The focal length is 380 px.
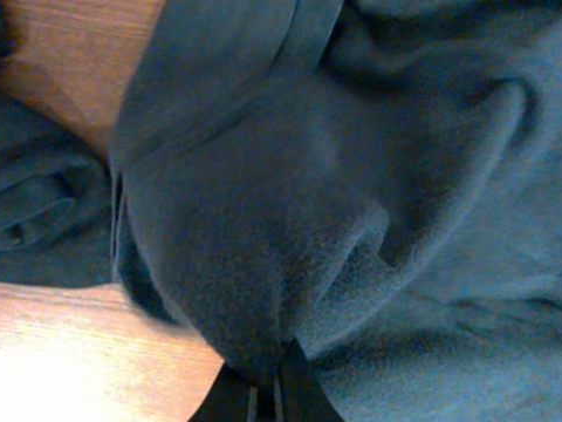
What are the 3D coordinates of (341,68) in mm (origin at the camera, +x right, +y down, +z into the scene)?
(36, -85, 229)

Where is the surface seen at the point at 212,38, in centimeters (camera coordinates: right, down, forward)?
(-4.0, -10.0, 21.9)

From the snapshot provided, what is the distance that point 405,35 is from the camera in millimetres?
229

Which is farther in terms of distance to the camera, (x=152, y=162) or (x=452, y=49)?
(x=452, y=49)

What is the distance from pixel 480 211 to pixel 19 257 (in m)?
0.267

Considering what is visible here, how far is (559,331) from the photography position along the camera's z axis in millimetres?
224

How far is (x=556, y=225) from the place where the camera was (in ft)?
0.745

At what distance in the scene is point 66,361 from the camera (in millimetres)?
218

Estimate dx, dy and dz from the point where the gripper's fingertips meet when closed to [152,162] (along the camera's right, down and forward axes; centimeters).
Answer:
(-6.7, -6.0, 11.1)

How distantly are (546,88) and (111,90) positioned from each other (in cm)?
25.6

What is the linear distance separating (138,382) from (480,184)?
230 millimetres

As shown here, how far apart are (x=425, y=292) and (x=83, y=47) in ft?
0.812

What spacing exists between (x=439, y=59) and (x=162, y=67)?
0.536 feet

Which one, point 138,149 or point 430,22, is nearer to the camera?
point 138,149

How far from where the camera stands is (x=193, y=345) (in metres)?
0.220

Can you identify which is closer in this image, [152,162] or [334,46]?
[152,162]

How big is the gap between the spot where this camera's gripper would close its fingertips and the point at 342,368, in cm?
13.5

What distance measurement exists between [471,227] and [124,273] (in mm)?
200

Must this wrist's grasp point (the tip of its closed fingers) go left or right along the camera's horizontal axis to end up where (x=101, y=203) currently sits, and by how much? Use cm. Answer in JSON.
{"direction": "left", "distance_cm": 9.8}

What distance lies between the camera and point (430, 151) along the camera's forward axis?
8.71 inches

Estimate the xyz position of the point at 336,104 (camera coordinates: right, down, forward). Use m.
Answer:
(0.032, -0.062, 0.224)

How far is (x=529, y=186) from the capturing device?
0.227 meters

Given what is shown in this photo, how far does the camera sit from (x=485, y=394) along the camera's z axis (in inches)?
8.68

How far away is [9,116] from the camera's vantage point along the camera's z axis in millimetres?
204

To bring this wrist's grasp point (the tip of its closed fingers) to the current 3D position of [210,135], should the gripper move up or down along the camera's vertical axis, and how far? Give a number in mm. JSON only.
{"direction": "up", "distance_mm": 77}
